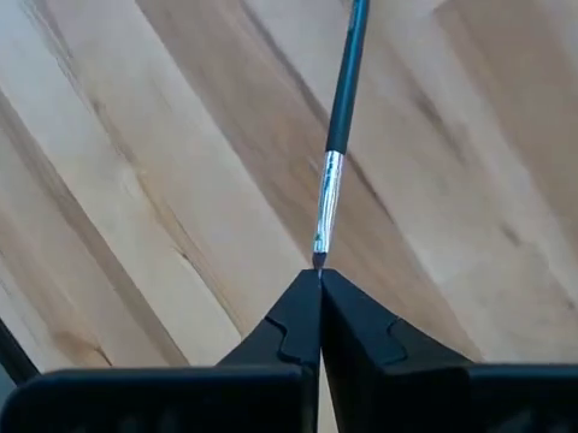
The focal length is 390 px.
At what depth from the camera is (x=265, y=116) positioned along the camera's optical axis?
0.581 ft

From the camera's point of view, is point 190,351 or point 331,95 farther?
point 190,351

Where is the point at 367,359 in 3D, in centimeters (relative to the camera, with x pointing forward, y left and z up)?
(6.3, -1.3, -2.3)

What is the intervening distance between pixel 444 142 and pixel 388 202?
3.4cm

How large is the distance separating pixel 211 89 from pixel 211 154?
3.0 centimetres

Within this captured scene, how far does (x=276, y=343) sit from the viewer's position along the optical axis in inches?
2.54

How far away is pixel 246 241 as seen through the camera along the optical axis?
192 millimetres

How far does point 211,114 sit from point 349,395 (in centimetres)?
14.3

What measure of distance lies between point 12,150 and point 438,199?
22.0cm

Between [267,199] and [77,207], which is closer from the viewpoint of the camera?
[267,199]

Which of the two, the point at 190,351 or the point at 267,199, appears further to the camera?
the point at 190,351

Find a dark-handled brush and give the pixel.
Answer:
[338,134]

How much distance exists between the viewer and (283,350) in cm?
6.2

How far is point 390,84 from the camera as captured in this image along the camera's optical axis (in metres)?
0.16

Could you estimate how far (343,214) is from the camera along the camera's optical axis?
179 mm

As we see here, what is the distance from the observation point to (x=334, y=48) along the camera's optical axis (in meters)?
0.17

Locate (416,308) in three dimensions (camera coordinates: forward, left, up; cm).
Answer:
(18.1, -5.9, -4.3)

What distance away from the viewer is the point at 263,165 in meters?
0.18
